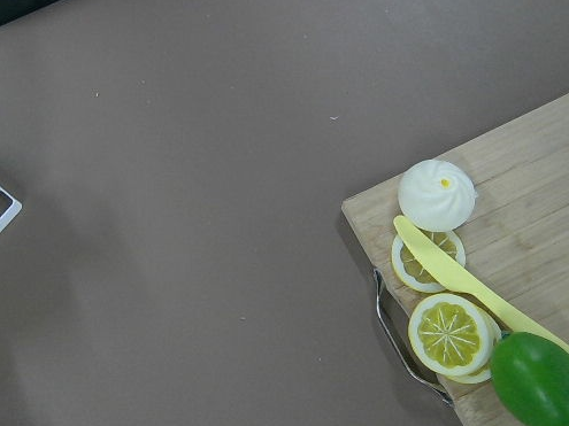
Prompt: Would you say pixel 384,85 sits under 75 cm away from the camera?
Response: yes

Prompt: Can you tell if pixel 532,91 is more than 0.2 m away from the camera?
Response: yes

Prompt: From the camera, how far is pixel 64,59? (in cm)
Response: 53.0 cm from the camera.

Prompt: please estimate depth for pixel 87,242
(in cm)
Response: The depth is 46.8 cm.

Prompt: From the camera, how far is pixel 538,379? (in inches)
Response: Looks like 14.2 in.

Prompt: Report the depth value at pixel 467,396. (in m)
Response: It's about 0.402 m away.

